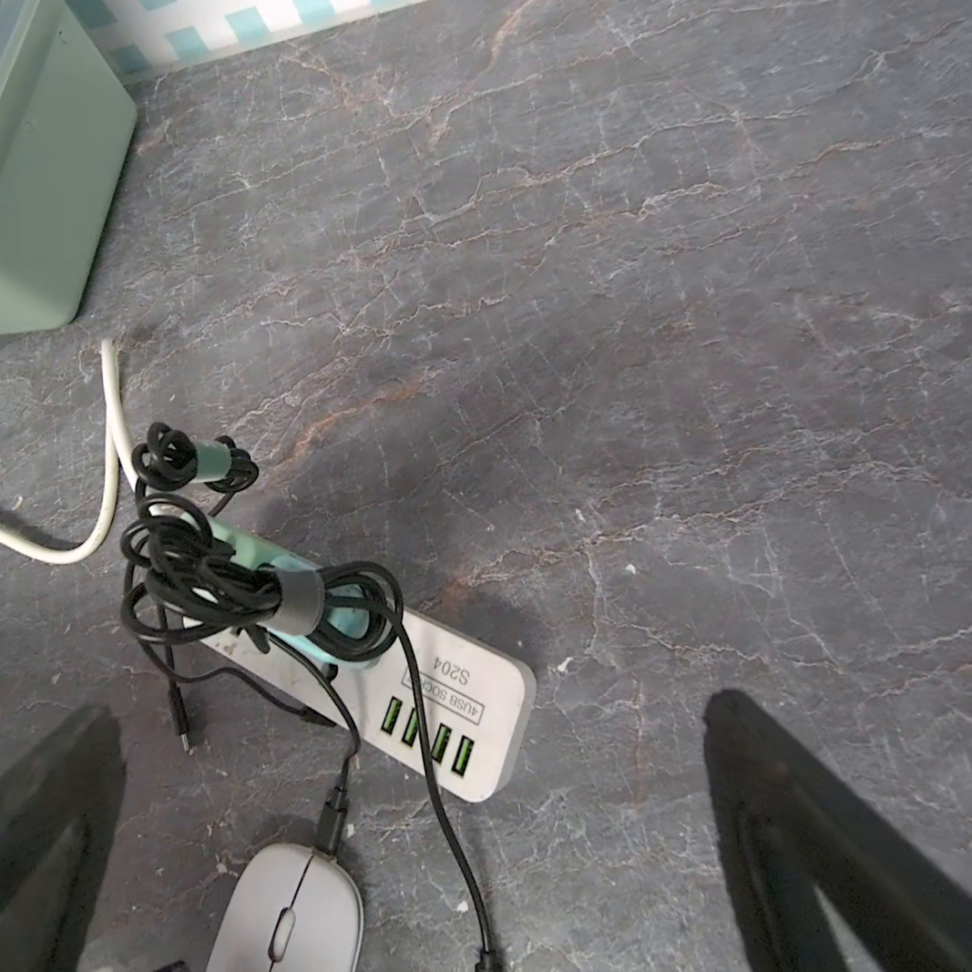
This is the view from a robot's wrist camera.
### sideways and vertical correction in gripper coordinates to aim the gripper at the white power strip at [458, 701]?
Right 2.0 centimeters, then down 11.7 centimeters.

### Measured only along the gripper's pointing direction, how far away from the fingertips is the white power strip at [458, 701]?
Around 10.6 centimeters.

